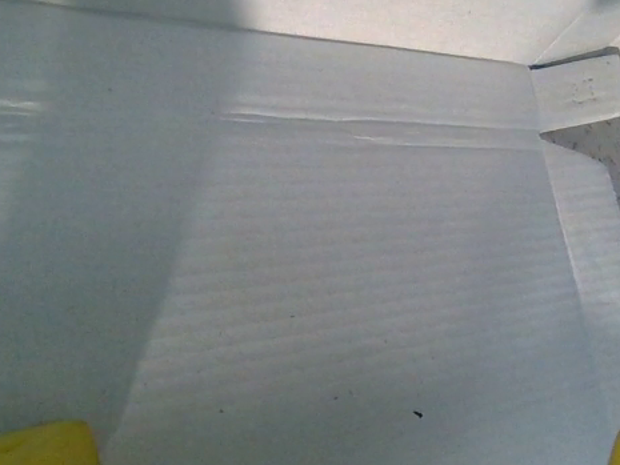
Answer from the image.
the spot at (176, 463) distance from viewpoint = 10.4 centimeters
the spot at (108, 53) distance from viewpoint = 12.2 centimeters
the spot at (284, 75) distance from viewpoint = 14.1 centimeters
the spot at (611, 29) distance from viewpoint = 17.2 centimeters
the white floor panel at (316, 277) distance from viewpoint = 12.8 centimeters
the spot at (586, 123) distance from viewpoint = 19.0 centimeters
